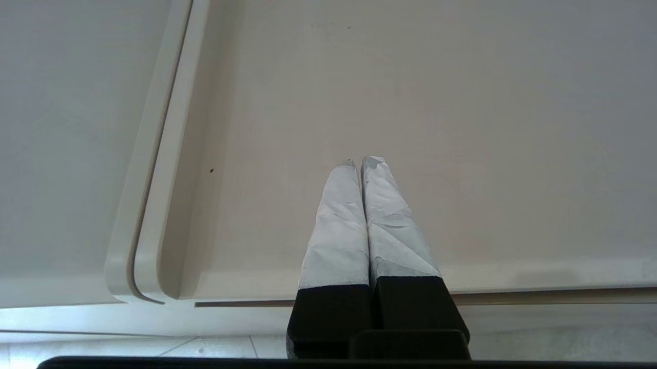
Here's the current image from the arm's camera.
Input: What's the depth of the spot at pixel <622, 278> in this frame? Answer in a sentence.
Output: The camera is separated from the spot at pixel <622, 278> by 224 millimeters.
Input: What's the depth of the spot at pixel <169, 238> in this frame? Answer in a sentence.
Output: The camera is separated from the spot at pixel <169, 238> by 253 millimeters.
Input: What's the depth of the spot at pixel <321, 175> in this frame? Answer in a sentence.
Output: The camera is separated from the spot at pixel <321, 175> by 285 millimeters.
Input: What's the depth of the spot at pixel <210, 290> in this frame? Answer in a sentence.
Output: The camera is separated from the spot at pixel <210, 290> by 257 millimeters.
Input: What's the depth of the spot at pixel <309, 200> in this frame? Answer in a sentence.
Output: The camera is separated from the spot at pixel <309, 200> by 277 millimeters.
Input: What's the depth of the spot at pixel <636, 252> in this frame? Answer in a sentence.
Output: The camera is separated from the spot at pixel <636, 252> by 233 millimeters.
